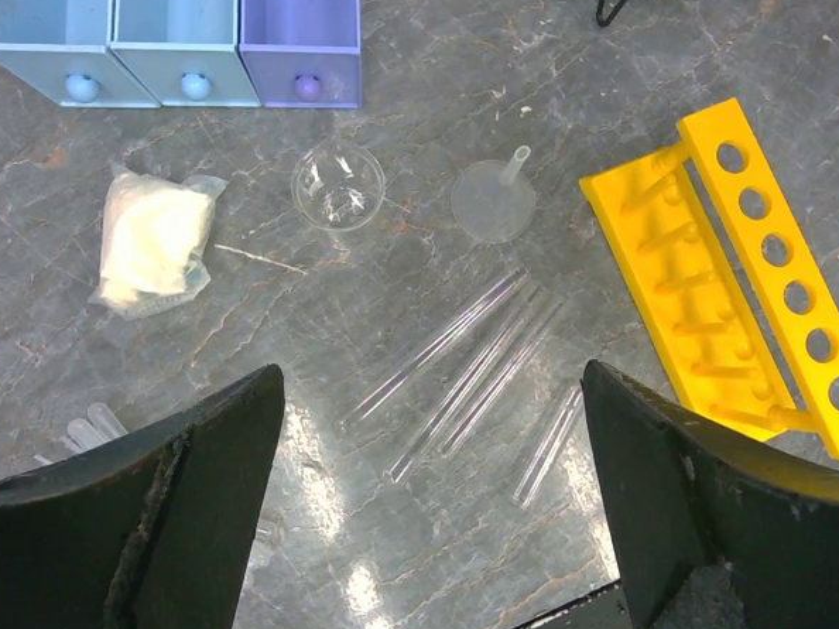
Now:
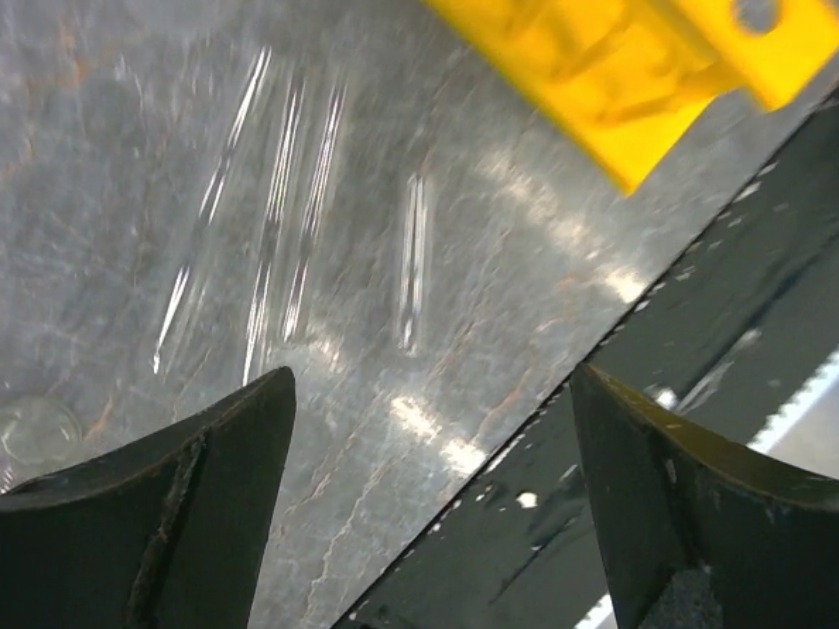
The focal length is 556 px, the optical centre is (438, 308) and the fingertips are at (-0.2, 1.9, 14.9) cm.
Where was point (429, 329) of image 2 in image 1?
[536, 494]
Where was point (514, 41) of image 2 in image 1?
[675, 336]
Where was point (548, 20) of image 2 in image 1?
[702, 339]
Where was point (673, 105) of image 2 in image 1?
[762, 422]
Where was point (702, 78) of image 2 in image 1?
[786, 414]
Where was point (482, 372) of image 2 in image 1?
[559, 545]
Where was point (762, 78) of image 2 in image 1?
[831, 436]
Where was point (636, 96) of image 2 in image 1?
[739, 405]
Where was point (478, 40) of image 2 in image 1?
[651, 323]
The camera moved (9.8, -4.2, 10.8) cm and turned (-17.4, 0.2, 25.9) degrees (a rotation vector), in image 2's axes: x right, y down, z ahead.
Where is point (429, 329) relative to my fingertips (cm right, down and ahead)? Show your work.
In image 1: (536, 494)
Lens distortion: small
With the camera's turn undone = (536, 494) rotated by (17.4, -0.2, -25.9) degrees = (562, 266)
Disparity in x = 562 - 429 = 133 px
Pixels from centre = 562 - 438 = 124 px
Depth = (focal length * move right - pixels from centre * move ahead) / disparity = (556 * 9.8 - 124 * 10.8) / 133 = (5448.8 - 1339.2) / 133 = 4109.6 / 133 = 30.9 cm
Right of the camera = (x - centre x) * depth / focal length = (429 - 438) * 30.9 / 556 = -0.5 cm
Down from the camera = (y - centre y) * depth / focal length = (329 - 308) * 30.9 / 556 = 1.2 cm
Offset = (right, down, depth) - fingertips = (-0.5, 1.2, 30.9) - (-0.2, 1.9, 14.9) = (-0.3, -0.7, 16.0) cm
If I closed now, would that point be between the fingertips? no
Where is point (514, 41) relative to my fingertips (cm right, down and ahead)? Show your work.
In image 1: (675, 336)
Lens distortion: small
With the camera's turn undone = (675, 336) rotated by (17.4, -0.2, -25.9) degrees = (636, 55)
Disparity in x = 636 - 514 = 122 px
Pixels from centre = 636 - 438 = 198 px
Depth = (focal length * move right - pixels from centre * move ahead) / disparity = (556 * 9.8 - 198 * 10.8) / 122 = (5448.8 - 2138.4) / 122 = 3310.4 / 122 = 27.1 cm
Right of the camera = (x - centre x) * depth / focal length = (514 - 438) * 27.1 / 556 = 3.7 cm
Down from the camera = (y - centre y) * depth / focal length = (41 - 308) * 27.1 / 556 = -13.0 cm
Offset = (right, down, depth) - fingertips = (3.7, -13.0, 27.1) - (-0.2, 1.9, 14.9) = (3.9, -14.9, 12.2) cm
If I closed now, would that point be between the fingertips? no
